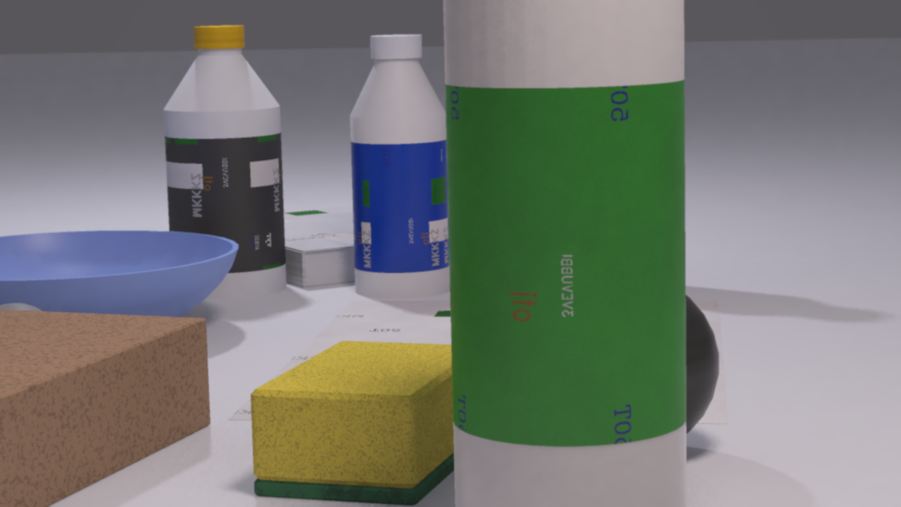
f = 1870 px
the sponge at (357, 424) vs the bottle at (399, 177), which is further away The bottle is the more distant one.
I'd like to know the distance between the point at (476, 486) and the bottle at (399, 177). They're about 503mm apart.
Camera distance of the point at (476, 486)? 592mm or so.
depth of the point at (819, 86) Somewhere near 3051mm.
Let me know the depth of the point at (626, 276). 569mm, roughly.
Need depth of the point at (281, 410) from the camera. I'd estimate 665mm.
